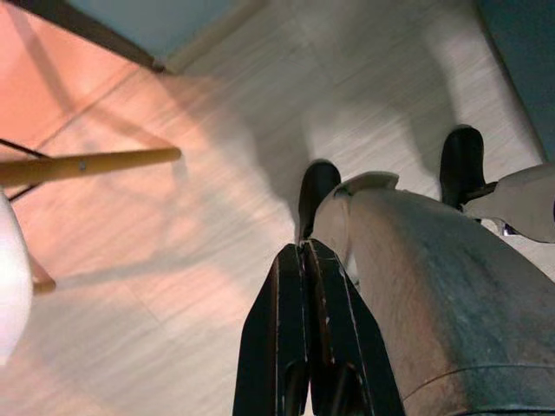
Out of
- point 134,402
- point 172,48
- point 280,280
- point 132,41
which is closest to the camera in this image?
point 280,280

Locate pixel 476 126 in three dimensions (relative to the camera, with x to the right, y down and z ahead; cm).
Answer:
(32.8, -13.0, 59.2)

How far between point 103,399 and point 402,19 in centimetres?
87.3

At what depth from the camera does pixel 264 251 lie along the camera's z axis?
0.631m

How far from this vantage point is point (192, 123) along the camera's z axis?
0.592 metres

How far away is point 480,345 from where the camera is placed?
4.49 inches

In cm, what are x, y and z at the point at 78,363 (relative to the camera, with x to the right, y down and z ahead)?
(-38.4, 30.6, 67.9)

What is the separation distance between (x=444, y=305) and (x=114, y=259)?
0.622 meters

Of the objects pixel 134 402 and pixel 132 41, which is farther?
pixel 134 402

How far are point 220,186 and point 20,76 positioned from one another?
14.18 inches

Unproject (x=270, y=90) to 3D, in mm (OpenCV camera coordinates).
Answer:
(-15, -187, 586)

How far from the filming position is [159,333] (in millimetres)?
663

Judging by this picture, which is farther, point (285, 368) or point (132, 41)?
point (132, 41)

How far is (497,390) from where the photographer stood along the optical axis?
10.3 centimetres

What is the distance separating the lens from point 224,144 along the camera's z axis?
598 millimetres

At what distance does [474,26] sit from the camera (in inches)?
22.33

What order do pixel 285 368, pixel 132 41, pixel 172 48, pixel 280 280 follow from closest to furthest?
pixel 285 368, pixel 280 280, pixel 132 41, pixel 172 48

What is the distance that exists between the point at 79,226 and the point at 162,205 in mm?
154

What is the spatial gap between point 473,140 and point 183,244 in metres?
0.518

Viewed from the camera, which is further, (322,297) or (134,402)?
(134,402)

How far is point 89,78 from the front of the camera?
0.573 meters

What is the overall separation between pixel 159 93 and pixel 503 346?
1.939 ft

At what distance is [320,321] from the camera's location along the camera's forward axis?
0.073 metres
